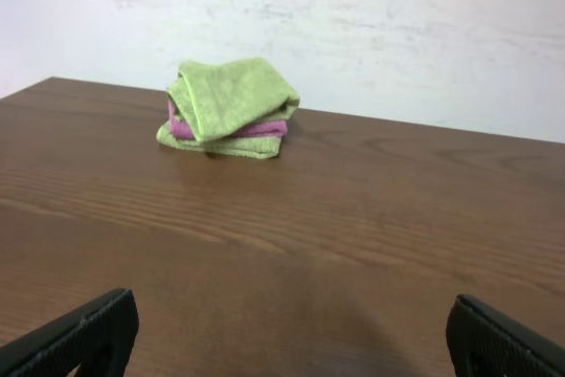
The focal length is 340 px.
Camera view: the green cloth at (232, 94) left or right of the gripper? Left
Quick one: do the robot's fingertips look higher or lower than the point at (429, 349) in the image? Higher
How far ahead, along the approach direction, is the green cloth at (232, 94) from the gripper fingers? 0.386 m
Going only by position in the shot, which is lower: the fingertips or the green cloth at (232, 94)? The fingertips
